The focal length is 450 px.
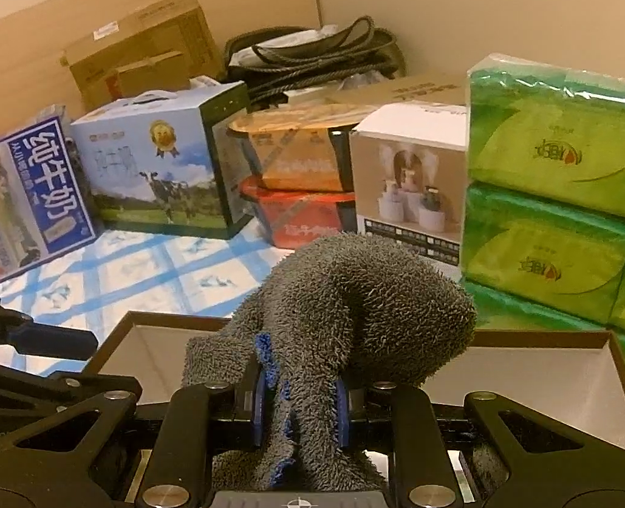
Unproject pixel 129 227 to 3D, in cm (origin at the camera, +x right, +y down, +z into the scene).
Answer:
(-30.7, -4.5, 72.3)

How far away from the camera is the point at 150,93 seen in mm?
648

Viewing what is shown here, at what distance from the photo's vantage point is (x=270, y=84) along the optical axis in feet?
3.66

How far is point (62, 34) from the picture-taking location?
1.15 meters

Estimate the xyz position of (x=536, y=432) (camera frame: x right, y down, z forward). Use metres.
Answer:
(0.044, 0.034, 0.075)

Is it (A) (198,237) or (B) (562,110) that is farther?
(A) (198,237)

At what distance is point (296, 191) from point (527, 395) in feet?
1.22

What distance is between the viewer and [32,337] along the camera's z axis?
0.22m

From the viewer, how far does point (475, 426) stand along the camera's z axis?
0.270 feet

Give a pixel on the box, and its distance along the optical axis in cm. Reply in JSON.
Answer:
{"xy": [530, 371], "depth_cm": 26.3}

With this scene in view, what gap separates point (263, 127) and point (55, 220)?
16.10 inches

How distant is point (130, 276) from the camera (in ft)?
1.97

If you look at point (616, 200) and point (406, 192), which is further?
point (406, 192)

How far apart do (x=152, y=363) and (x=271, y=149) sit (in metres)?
0.29

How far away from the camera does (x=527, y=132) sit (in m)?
0.28

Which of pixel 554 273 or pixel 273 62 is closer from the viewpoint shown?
pixel 554 273

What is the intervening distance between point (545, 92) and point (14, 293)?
730 millimetres

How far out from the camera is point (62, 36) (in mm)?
1151
